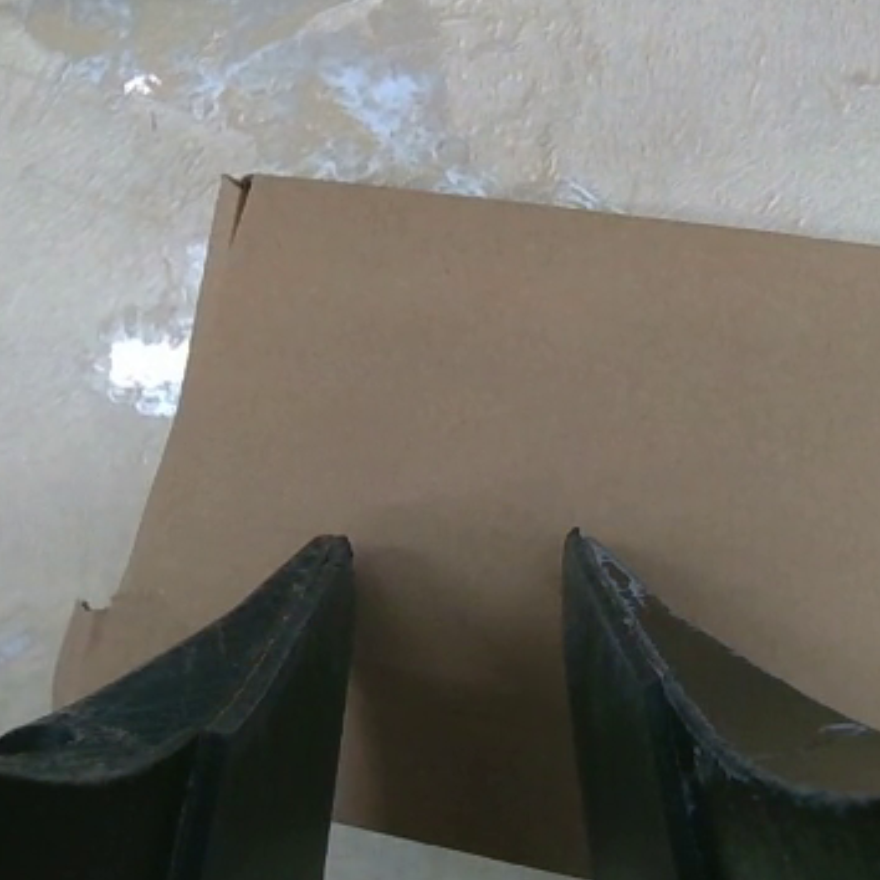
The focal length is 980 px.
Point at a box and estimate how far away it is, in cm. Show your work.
Location: (446, 379)
Endpoints: (474, 852), (559, 209)
Size in the image = √((559 − 474)² + (852 − 209)²) = 649 px
Physical size ≈ 10.4 cm
Distance = focal length × physical size ÷ size in the image = 980 × 10.4 ÷ 649 = 15.7 cm
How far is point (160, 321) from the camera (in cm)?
21.4
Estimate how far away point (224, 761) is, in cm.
7.2
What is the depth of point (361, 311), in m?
0.166
